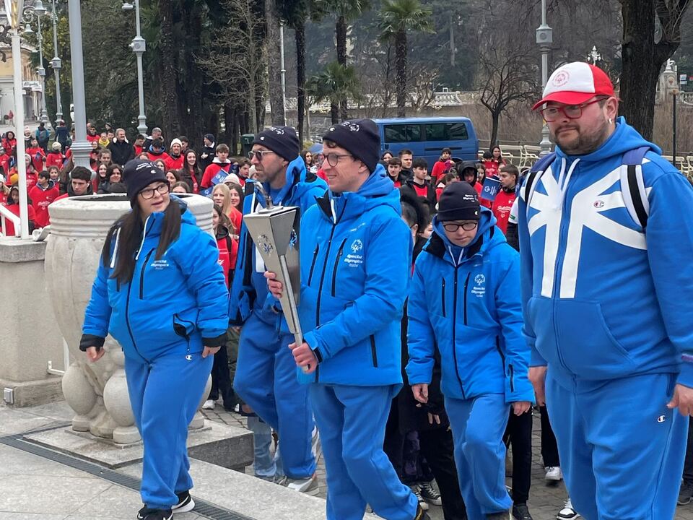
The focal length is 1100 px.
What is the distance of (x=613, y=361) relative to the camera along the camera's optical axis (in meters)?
3.73

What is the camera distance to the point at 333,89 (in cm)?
4200

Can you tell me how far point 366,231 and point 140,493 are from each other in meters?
1.92

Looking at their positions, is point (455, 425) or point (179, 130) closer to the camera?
point (455, 425)

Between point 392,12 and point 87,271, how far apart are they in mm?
38909

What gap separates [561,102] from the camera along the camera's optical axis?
12.4 feet

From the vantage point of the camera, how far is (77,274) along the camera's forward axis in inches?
261

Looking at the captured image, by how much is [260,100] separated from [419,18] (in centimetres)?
967

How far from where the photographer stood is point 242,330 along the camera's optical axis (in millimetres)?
6371

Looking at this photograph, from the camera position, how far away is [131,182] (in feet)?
17.6

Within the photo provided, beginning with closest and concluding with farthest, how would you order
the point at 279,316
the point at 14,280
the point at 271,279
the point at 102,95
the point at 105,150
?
the point at 271,279 → the point at 279,316 → the point at 14,280 → the point at 105,150 → the point at 102,95

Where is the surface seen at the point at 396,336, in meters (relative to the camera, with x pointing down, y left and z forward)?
(0.34, -0.22, 4.81)

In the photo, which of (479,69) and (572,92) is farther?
(479,69)

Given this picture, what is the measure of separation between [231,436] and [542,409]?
77.8 inches

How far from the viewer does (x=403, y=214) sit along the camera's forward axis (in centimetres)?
643

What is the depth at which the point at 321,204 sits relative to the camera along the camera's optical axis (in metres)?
4.81

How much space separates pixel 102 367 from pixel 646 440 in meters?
3.91

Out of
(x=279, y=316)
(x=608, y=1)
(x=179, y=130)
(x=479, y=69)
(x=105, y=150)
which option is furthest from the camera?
(x=479, y=69)

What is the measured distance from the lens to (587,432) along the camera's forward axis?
12.8 ft

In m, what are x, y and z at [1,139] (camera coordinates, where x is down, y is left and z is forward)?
(-4.92, 14.15, 45.09)

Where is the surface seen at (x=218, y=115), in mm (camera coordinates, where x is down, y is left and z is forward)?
(-5721, 5064, 43500)

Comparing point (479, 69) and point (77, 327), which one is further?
point (479, 69)

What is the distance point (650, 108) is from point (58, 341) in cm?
1269
